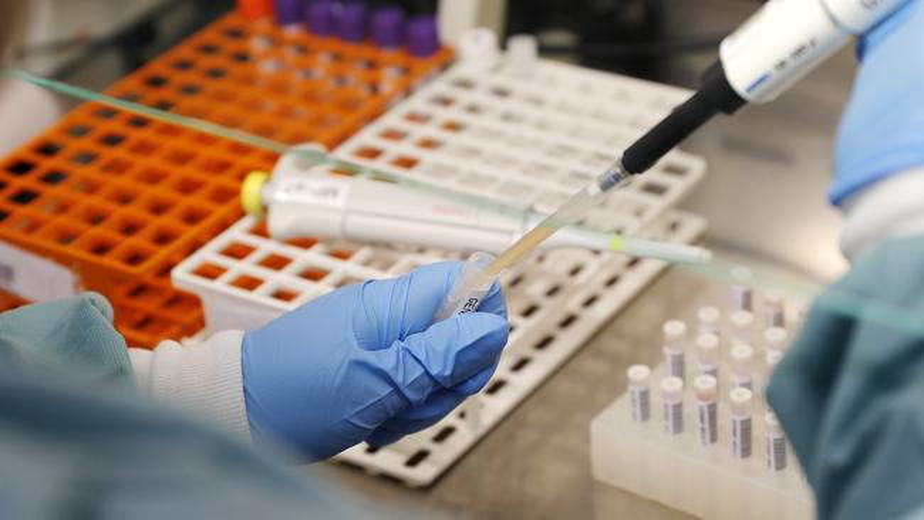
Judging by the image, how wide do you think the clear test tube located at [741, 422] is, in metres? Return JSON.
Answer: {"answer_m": 0.011}
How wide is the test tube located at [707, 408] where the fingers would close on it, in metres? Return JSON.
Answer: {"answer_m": 0.010}
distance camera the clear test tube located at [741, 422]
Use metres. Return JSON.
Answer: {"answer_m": 1.148}
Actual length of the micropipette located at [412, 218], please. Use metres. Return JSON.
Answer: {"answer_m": 0.245}
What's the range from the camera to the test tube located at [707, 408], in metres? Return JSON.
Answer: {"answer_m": 1.159}
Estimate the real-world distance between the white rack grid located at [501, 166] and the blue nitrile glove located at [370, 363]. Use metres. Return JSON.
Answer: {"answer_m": 0.287}
